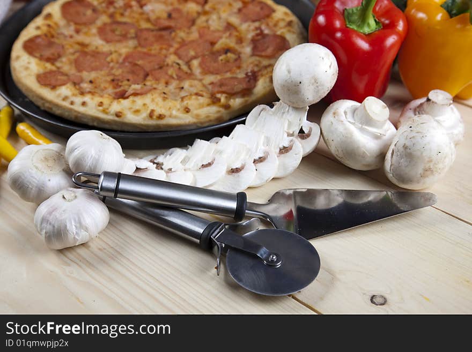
1. What's the length of the vector from the mushroom slice at column 279, row 142 to the whole white mushroom at column 419, row 154?
The whole white mushroom at column 419, row 154 lies at a distance from the mushroom slice at column 279, row 142 of about 4.0 inches.
2. Estimate the whole white mushroom at column 419, row 154's real width, not how big it looks in the image.
The span of the whole white mushroom at column 419, row 154 from edge to edge is 1.7 inches.
3. Tell me how wide the yellow chili pepper at column 31, row 134 is.
The width of the yellow chili pepper at column 31, row 134 is 0.5 inches.
